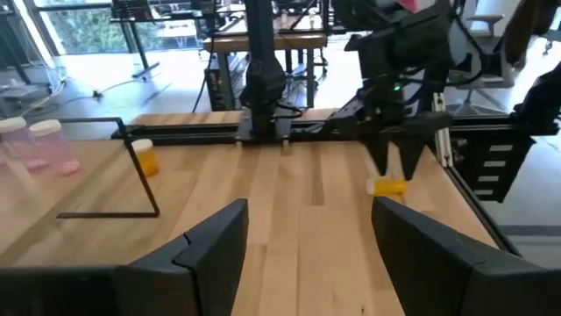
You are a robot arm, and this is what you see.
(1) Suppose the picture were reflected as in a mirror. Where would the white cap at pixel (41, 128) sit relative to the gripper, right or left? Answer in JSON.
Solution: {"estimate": "right"}
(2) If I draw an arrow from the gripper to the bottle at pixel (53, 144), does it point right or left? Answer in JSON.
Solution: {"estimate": "left"}
